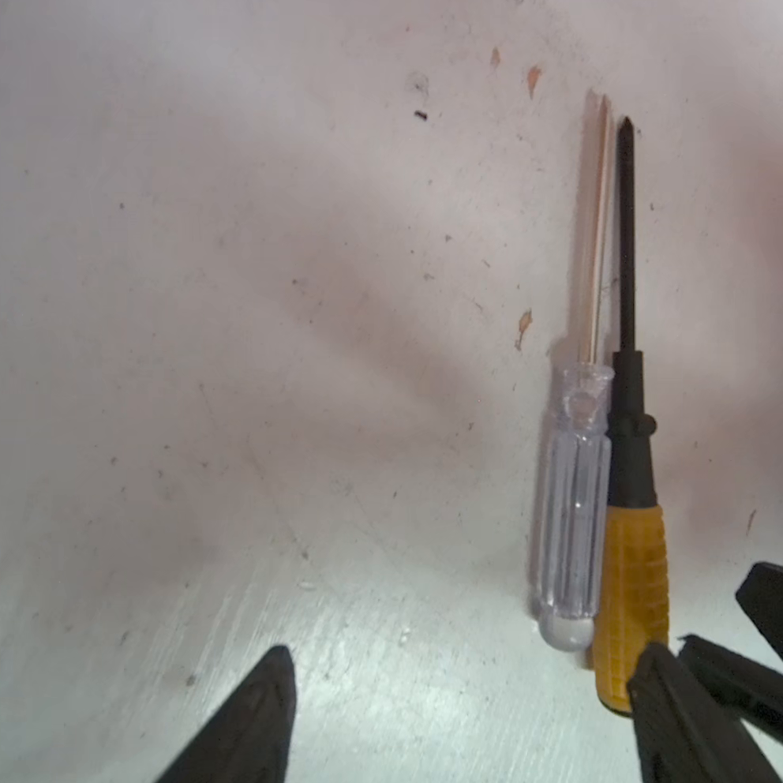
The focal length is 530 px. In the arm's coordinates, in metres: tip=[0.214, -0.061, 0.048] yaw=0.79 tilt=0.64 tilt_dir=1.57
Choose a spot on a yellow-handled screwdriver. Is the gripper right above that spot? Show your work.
Yellow-handled screwdriver: pixel (637, 596)
Going straight down, the gripper lands at: (375, 592)
Offset right in the picture ≈ 0.069 m
Offset up in the picture ≈ -0.007 m
Picture right, in the arm's axes = (cos(yaw), sin(yaw)) = (cos(0.79), sin(0.79)) = (0.704, 0.710)
Picture up, in the arm's axes = (-sin(yaw), cos(yaw)) = (-0.710, 0.704)
Move = offset right · picture right + offset up · picture up = 0.069 · (0.704, 0.710) + (-0.007) · (-0.710, 0.704) = (0.054, 0.044) m
Target = tip + move = (0.214, -0.061) + (0.054, 0.044) = (0.268, -0.017) m
Distance to move = √(0.054² + 0.044²) = 0.070 m
Lined up (within 0.02 m)? 0.070 ≥ 0.02, so no
